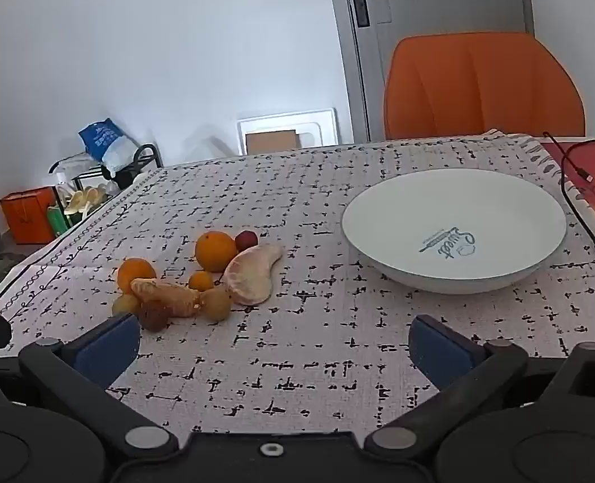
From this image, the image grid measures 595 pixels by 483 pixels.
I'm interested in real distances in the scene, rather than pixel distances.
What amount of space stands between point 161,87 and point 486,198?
6.116 ft

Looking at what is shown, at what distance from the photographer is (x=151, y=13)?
1.700 meters

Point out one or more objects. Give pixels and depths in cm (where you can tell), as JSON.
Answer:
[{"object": "brown fruit", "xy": [153, 314], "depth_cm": 33.0}, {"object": "grey patterned cloth", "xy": [316, 351], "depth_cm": 28.9}, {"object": "empty white bowl", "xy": [453, 230], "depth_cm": 38.7}, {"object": "black cable", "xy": [584, 174]}, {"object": "orange chair", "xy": [483, 85], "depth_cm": 83.4}]

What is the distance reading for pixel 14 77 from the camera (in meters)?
1.922

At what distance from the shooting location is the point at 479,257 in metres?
0.341

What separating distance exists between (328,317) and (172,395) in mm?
129

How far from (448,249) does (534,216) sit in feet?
0.300

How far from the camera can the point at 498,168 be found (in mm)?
499

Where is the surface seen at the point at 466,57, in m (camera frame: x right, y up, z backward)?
(0.388, 0.408, -0.831)

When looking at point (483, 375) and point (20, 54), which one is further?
point (20, 54)

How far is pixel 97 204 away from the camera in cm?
189.2

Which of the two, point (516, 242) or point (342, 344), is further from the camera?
point (516, 242)

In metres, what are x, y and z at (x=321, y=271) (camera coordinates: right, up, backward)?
(0.021, -0.027, -0.376)

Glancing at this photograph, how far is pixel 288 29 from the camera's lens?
167.1cm

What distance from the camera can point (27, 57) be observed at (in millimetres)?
1858

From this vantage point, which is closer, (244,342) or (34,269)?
(244,342)

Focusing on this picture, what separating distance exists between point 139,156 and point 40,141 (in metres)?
0.789

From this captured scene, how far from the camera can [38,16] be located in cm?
172.8
